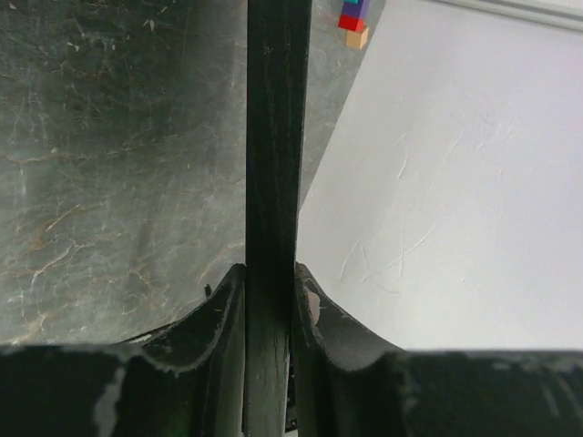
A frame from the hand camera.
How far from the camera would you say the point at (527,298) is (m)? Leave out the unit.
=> 0.78
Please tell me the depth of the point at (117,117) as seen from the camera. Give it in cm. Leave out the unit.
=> 32
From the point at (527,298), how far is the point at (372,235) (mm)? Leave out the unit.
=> 320
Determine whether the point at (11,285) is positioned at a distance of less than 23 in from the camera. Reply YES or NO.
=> YES
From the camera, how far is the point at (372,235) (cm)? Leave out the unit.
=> 87
